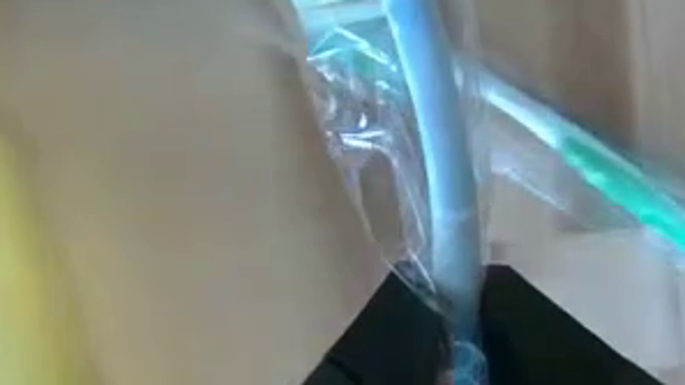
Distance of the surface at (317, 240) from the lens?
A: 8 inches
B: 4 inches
A
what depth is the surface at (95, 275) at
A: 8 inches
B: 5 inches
A
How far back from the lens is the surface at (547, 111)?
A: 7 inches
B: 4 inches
A
